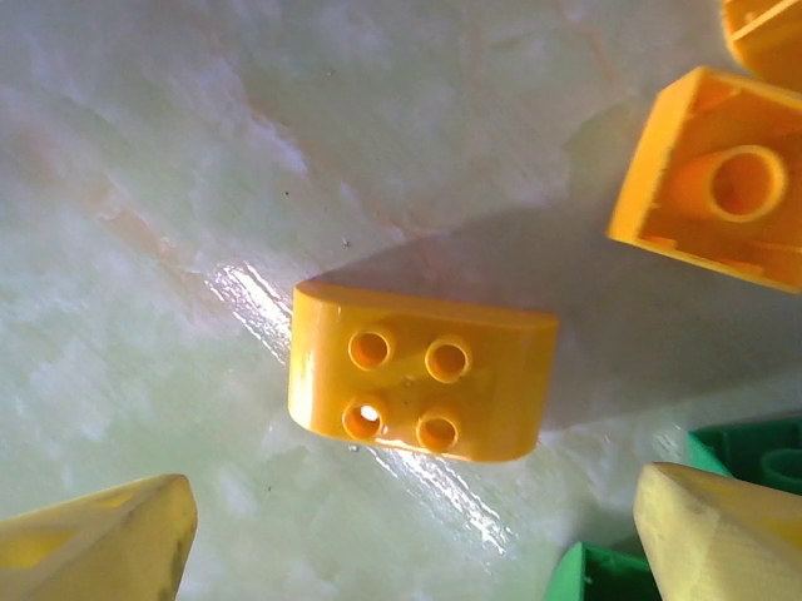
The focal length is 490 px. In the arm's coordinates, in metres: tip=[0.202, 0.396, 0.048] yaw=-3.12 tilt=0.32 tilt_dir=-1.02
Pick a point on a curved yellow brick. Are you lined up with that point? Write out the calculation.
Curved yellow brick: pixel (421, 387)
Going straight down, the gripper lands at: (421, 464)
Offset right in the image ≈ -0.001 m
Offset up in the image ≈ 0.016 m
Image right, in the arm's axes = (cos(yaw), sin(yaw)) = (cos(-3.12), sin(-3.12)) = (-1.000, -0.022)
Image up, in the arm's axes = (-sin(yaw), cos(yaw)) = (0.022, -1.000)
Move = offset right × image right + offset up × image up = -0.001 × (-1.000, -0.022) + 0.016 × (0.022, -1.000) = (0.001, -0.016) m
New position = tip + move = (0.202, 0.396) + (0.001, -0.016) = (0.203, 0.380) m
Length of the move = √(0.001² + (-0.016)²) = 0.016 m
Lined up (within 0.02 m)? 0.016 < 0.02, so yes
